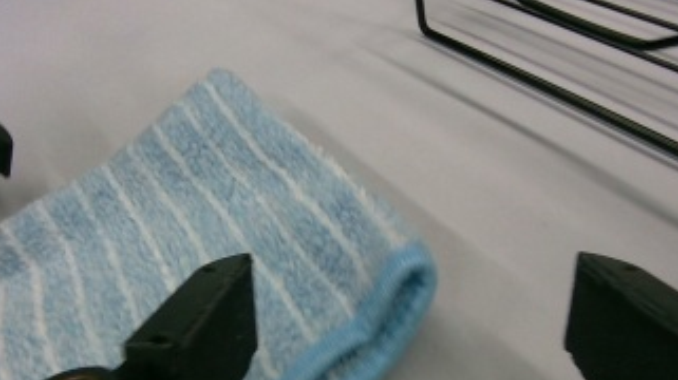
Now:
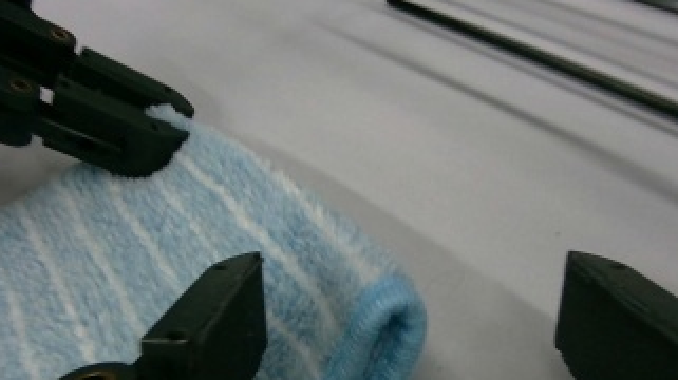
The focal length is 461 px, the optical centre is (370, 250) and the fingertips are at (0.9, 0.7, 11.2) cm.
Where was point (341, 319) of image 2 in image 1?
[373, 274]
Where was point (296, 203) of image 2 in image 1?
[345, 184]
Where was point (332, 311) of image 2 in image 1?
[366, 268]
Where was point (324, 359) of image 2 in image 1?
[357, 303]
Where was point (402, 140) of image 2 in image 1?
[427, 145]
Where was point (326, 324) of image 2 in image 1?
[361, 278]
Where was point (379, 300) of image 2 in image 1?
[403, 260]
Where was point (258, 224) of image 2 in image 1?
[311, 197]
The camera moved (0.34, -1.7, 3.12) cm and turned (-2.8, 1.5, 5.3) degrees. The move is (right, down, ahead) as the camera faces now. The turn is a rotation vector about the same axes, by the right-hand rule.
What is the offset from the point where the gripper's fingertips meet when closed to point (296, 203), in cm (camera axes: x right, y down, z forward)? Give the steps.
Match in image 1: (345, 184)
Lens distortion: small
Corrected for the turn = (345, 184) rotated by (2.8, -1.5, -5.3) degrees = (326, 164)
Parallax in y = 164 - 203 = -39 px
Pixels from centre = 164 - 250 = -86 px
Depth = (focal length · move down - pixels from centre · move ahead) / parallax = (461 · (-1.7) - (-86) · 3.12) / (-39) = (-783.7 - (-268.32)) / (-39) = -515.38 / (-39) = 13.2 cm
Right of the camera = (x - centre x) · depth / focal length = (296 - 370) · 13.2 / 461 = -2.1 cm
Down from the camera = (y - centre y) · depth / focal length = (203 - 250) · 13.2 / 461 = -1.3 cm
Offset = (right, down, depth) - fingertips = (-2.1, -1.3, 13.2) - (0.9, 0.7, 11.2) = (-3.0, -2.0, 2.0) cm
Between the fingers? no
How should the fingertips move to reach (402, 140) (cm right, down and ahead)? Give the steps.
Match in image 1: (427, 145)
Lens distortion: small
Corrected for the turn = (427, 145) rotated by (2.8, -1.5, -5.3) degrees = (404, 117)
Parallax in y = 117 - 140 = -23 px
Pixels from centre = 117 - 250 = -133 px
Depth = (focal length · move down - pixels from centre · move ahead) / parallax = (461 · (-1.7) - (-133) · 3.12) / (-23) = (-783.7 - (-414.96)) / (-23) = -368.74 / (-23) = 16.0 cm
Right of the camera = (x - centre x) · depth / focal length = (402 - 370) · 16.0 / 461 = 1.1 cm
Down from the camera = (y - centre y) · depth / focal length = (140 - 250) · 16.0 / 461 = -3.8 cm
Offset = (right, down, depth) - fingertips = (1.1, -3.8, 16.0) - (0.9, 0.7, 11.2) = (0.2, -4.5, 4.8) cm
Between the fingers? no
